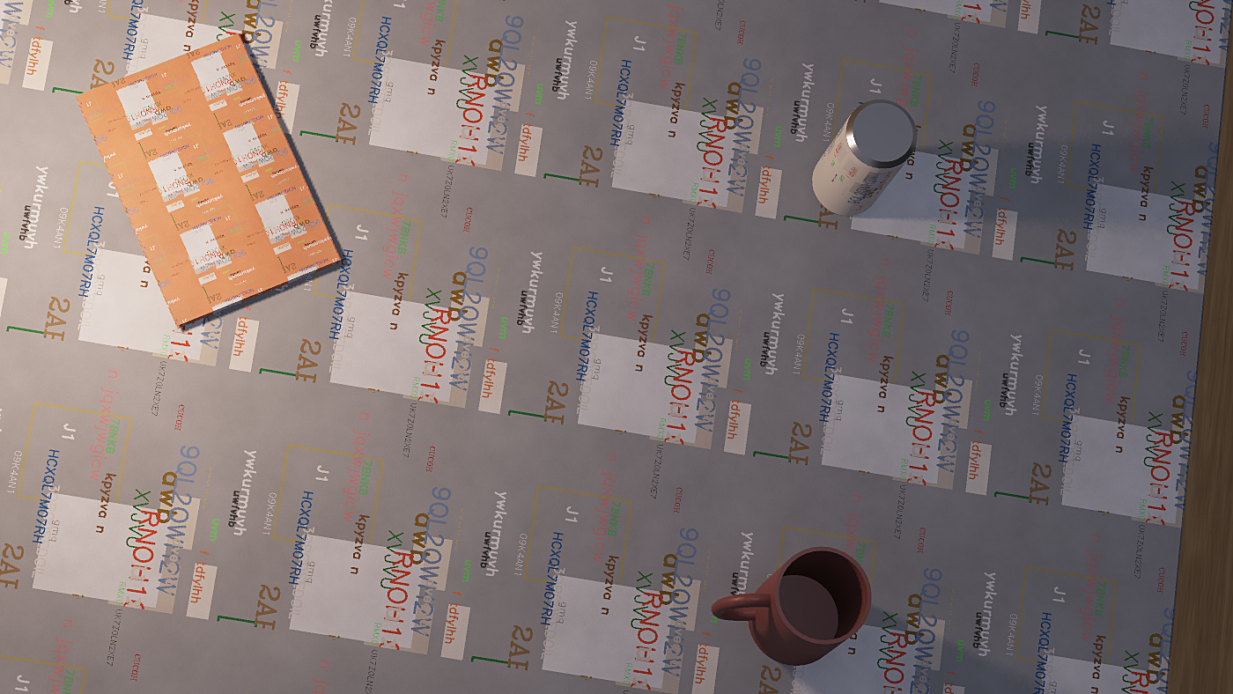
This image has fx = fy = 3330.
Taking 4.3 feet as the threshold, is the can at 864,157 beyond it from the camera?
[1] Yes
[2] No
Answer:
1
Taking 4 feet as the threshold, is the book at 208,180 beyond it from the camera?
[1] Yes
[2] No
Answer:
1
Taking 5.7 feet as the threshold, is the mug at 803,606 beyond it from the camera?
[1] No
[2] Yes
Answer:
2
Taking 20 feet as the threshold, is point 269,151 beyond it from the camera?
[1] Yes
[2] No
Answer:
2
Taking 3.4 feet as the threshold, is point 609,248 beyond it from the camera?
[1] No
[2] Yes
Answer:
2
